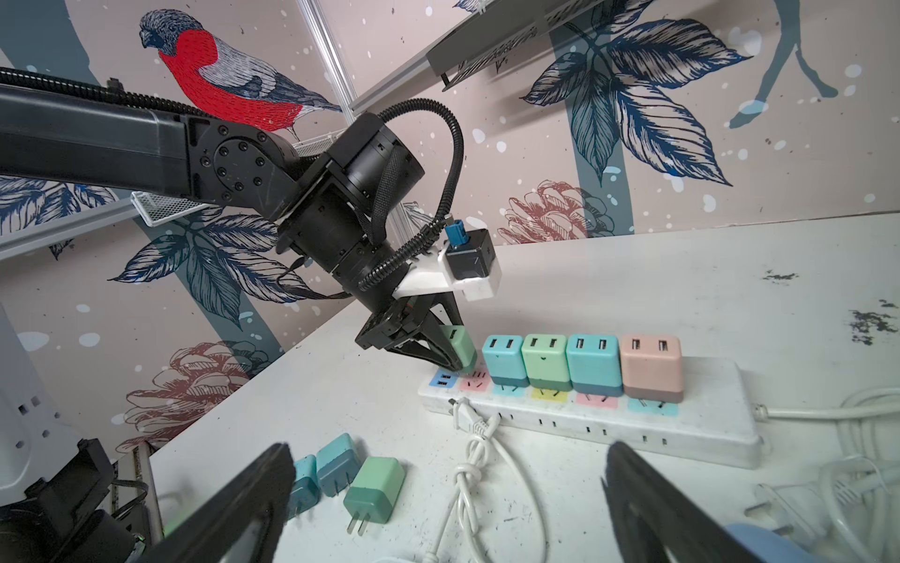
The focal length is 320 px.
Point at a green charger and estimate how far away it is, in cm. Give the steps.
Pixel: (543, 359)
Opposite edges: (543, 334), (548, 389)
Span in pixels = sqrt((548 - 543)^2 + (389 - 334)^2) = 55 px
Actual span: about 5.0 cm
Depth = focal length * actual span / span in pixels = 320 * 5.0 / 55 = 29.1 cm
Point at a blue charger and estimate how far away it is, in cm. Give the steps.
Pixel: (504, 360)
Opposite edges: (501, 335), (508, 385)
Span in pixels = sqrt((508 - 501)^2 + (385 - 335)^2) = 50 px
Actual span: about 5.0 cm
Depth = focal length * actual span / span in pixels = 320 * 5.0 / 50 = 32.0 cm
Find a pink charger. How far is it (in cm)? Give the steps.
Pixel: (650, 367)
Opposite edges: (650, 336), (653, 399)
Span in pixels = sqrt((653 - 650)^2 + (399 - 336)^2) = 63 px
Actual span: about 4.9 cm
Depth = focal length * actual span / span in pixels = 320 * 4.9 / 63 = 24.9 cm
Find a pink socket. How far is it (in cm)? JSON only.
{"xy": [475, 384], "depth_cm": 35.4}
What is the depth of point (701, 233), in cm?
49.6
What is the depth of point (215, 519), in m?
0.065
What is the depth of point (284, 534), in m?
0.317
